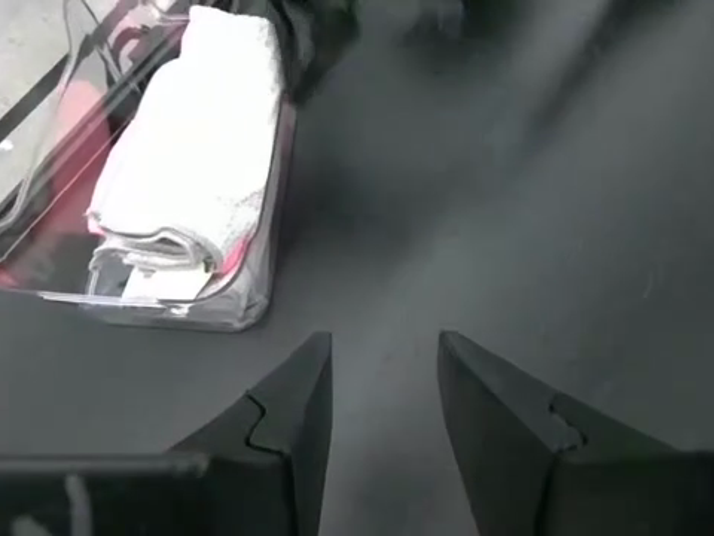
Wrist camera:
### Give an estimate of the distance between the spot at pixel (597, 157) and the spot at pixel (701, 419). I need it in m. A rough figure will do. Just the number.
0.21

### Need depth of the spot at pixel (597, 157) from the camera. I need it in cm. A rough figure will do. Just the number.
41

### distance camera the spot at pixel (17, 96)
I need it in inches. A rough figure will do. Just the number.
60

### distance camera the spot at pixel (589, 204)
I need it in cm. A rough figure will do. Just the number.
39

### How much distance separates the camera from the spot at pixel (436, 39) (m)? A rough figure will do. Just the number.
0.46

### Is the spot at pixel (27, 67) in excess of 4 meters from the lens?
no

